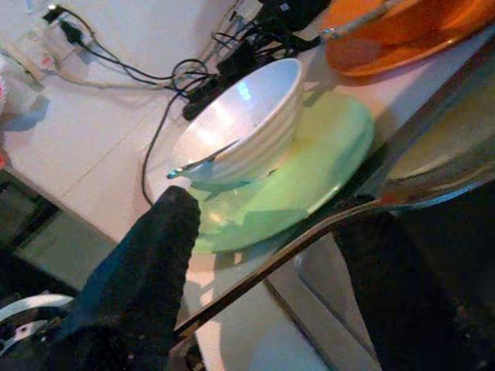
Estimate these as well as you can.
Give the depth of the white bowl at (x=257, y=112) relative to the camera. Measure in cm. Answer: 34.5 cm
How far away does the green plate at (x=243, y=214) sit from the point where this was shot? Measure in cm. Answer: 29.0 cm
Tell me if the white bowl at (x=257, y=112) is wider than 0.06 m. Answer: yes
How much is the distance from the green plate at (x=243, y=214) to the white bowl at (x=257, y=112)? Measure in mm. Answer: 122 mm
